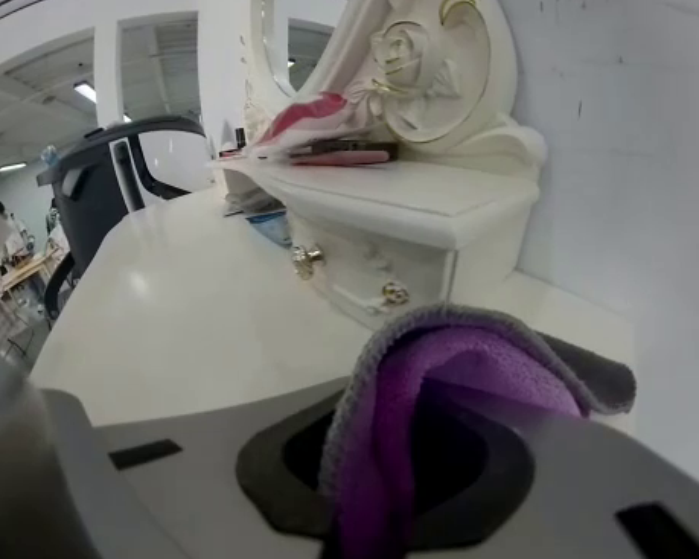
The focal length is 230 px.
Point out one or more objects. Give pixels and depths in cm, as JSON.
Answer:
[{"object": "small drawer shelf", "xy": [414, 207], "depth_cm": 7.7}]

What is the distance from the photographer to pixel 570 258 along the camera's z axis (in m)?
0.143

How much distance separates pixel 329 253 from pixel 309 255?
0.045 feet

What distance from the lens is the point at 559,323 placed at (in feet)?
0.419

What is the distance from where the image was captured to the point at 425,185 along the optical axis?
0.117 metres

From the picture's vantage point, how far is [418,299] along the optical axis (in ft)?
0.362

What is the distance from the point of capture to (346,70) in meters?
0.210

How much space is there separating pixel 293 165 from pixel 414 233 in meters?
0.168

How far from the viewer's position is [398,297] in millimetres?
116

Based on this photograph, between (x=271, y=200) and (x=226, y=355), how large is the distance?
316 millimetres

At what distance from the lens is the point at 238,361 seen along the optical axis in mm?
140

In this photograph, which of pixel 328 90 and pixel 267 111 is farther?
pixel 267 111

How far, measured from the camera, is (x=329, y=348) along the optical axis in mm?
144

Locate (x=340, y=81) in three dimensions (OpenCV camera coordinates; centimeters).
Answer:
(-1.9, -23.5, 22.4)

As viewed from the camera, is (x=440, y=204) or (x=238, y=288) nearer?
(x=440, y=204)

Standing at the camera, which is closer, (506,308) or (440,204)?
(440,204)

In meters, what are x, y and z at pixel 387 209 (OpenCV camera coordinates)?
(0.014, -0.026, 0.082)

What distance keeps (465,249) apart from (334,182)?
0.079 m
